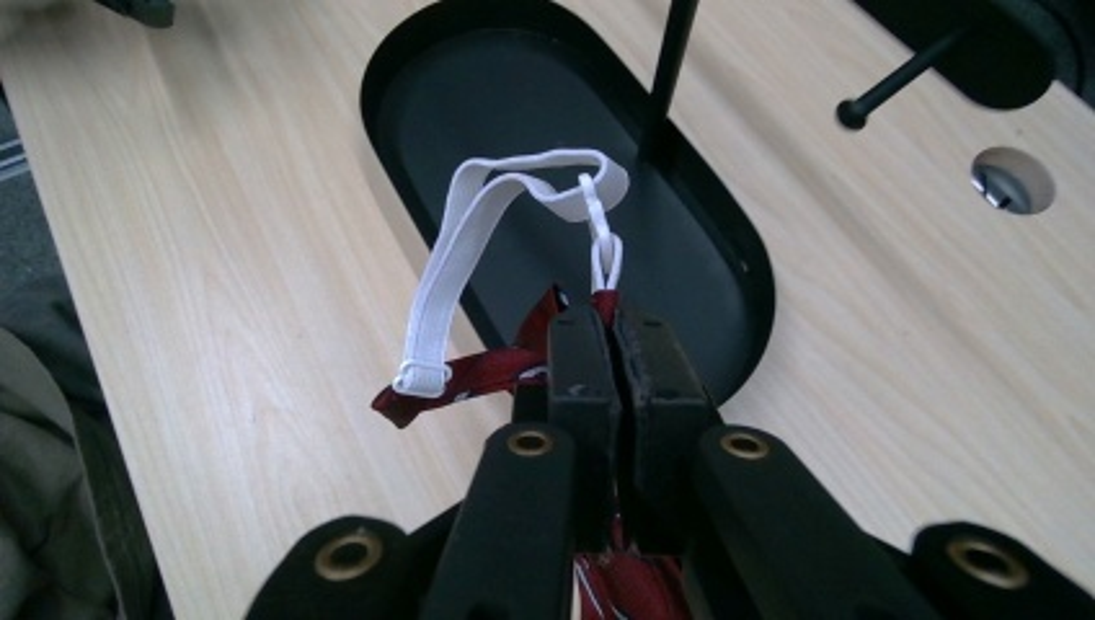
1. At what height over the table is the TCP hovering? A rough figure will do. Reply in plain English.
The drop is 183 mm.
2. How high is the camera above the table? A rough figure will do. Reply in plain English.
The camera is at 292 mm.
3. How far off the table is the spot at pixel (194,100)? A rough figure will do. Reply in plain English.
It's 0 mm up.
